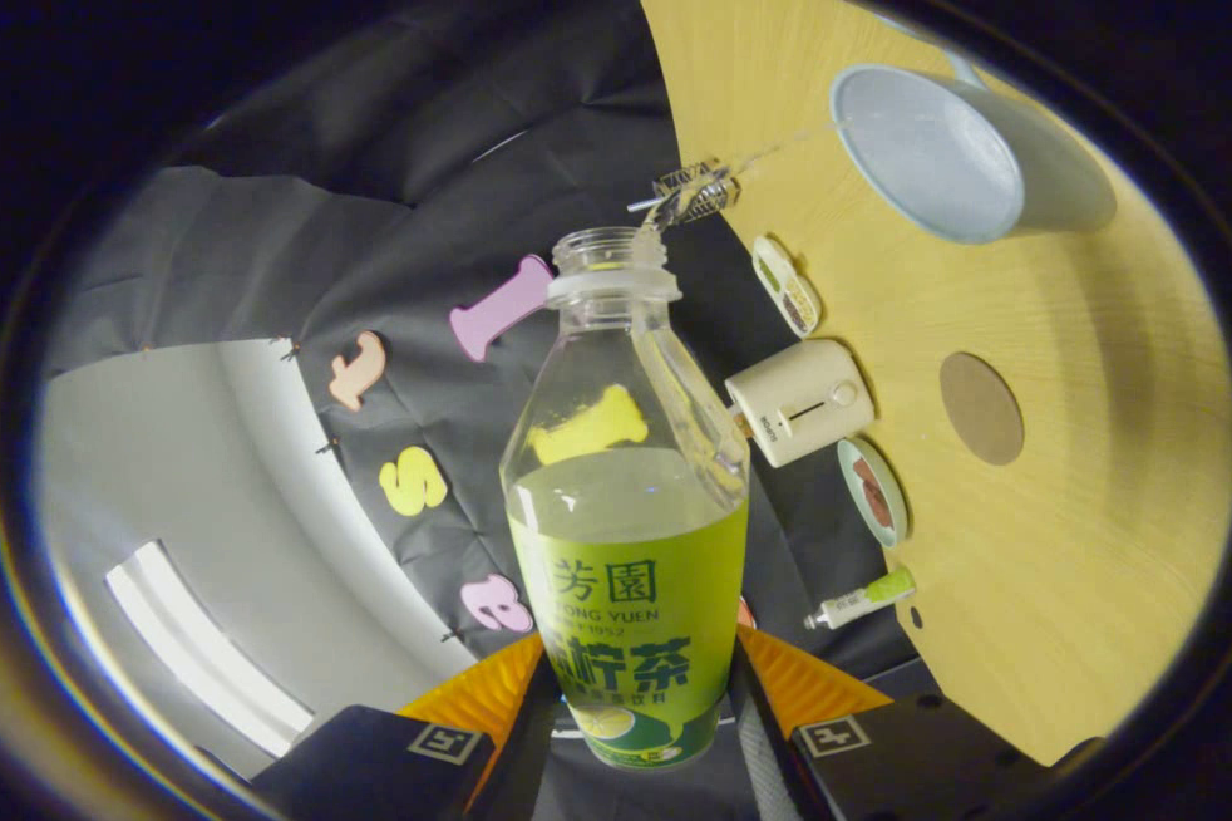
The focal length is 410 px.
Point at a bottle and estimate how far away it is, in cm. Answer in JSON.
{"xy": [625, 466], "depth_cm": 8.0}
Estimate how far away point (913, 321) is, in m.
0.329
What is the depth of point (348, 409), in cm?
95.7
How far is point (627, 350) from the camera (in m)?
0.086
